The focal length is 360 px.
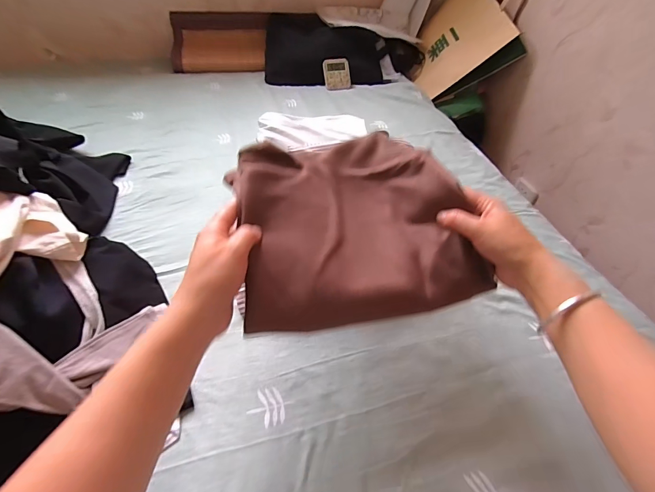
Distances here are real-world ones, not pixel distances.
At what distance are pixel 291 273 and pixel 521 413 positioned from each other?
0.319m

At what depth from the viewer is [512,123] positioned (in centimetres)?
105.6

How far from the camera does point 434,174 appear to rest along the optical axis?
41.2cm

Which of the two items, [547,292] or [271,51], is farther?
[271,51]

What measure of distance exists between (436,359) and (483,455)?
0.377 feet

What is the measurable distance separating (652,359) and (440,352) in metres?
0.243

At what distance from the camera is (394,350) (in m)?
0.471

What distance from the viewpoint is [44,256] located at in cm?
42.8

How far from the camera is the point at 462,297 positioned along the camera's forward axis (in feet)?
1.267

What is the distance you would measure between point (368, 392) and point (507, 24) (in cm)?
104.6

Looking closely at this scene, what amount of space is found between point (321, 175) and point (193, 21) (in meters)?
1.035

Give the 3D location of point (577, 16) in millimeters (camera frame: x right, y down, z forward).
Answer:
(592, -543, 830)

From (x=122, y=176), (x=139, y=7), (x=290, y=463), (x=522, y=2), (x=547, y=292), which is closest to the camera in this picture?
(x=547, y=292)

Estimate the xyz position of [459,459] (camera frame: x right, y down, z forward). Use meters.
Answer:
(0.146, 0.234, 0.387)

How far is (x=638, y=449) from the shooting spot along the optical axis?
23.6 cm

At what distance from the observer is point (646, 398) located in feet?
0.783

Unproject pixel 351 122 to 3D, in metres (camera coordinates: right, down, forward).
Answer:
(0.053, -0.269, 0.781)

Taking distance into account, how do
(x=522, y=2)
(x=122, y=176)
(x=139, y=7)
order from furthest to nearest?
(x=139, y=7), (x=522, y=2), (x=122, y=176)

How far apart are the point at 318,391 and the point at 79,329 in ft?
0.923

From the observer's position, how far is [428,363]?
0.460 metres

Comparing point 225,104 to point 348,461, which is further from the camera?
point 225,104

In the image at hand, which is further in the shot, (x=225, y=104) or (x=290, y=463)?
(x=225, y=104)

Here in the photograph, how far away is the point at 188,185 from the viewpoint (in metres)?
0.709
